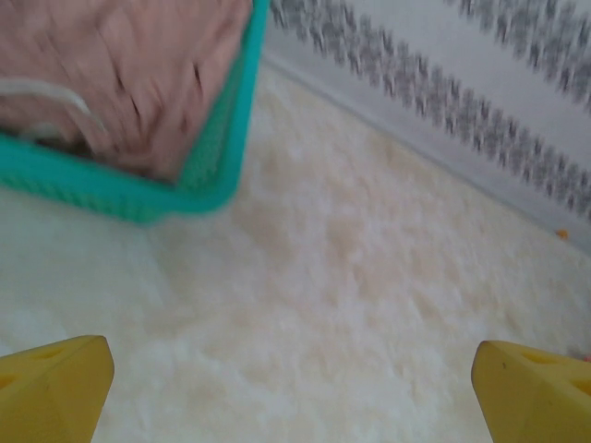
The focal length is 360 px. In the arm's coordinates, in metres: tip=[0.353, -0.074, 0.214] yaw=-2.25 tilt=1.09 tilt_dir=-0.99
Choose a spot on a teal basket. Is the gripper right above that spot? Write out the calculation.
Teal basket: at (31, 168)
Where the gripper would land: (141, 410)
Offset right in the picture ≈ -0.093 m
Offset up in the picture ≈ 0.100 m
Picture right, in the arm's axes = (cos(yaw), sin(yaw)) = (cos(-2.25), sin(-2.25)) = (-0.628, -0.778)
Picture up, in the arm's axes = (-sin(yaw), cos(yaw)) = (0.778, -0.628)
Move = offset right × picture right + offset up × picture up = -0.093 × (-0.628, -0.778) + 0.100 × (0.778, -0.628) = (0.136, 0.010) m
Goal = tip + move = (0.353, -0.074) + (0.136, 0.010) = (0.489, -0.064) m
Length of the move = √(0.136² + 0.010²) = 0.136 m
Lined up (within 0.02 m)? 0.136 ≥ 0.02, so no
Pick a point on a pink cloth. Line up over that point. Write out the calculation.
Pink cloth: at (146, 62)
Where the gripper would land: (141, 410)
Offset right in the picture ≈ -0.062 m
Offset up in the picture ≈ 0.258 m
Picture right, in the arm's axes = (cos(yaw), sin(yaw)) = (cos(-2.25), sin(-2.25)) = (-0.628, -0.778)
Picture up, in the arm's axes = (-sin(yaw), cos(yaw)) = (0.778, -0.628)
Move = offset right × picture right + offset up × picture up = -0.062 × (-0.628, -0.778) + 0.258 × (0.778, -0.628) = (0.240, -0.114) m
Goal = tip + move = (0.353, -0.074) + (0.240, -0.114) = (0.593, -0.188) m
Length of the move = √(0.240² + (-0.114)²) = 0.266 m
Lined up before the move (within 0.02 m)? 0.266 ≥ 0.02, so no
